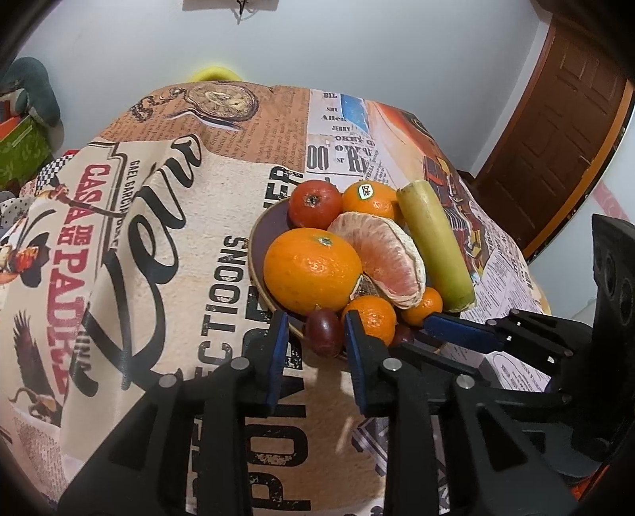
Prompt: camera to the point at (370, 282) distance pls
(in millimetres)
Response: 153

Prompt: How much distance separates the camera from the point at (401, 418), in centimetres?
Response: 5.3

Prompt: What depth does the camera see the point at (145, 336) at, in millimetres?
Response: 128

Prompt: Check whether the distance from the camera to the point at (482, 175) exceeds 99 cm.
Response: Yes

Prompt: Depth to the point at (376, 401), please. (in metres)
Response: 0.064

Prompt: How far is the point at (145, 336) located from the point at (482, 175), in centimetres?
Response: 234.3

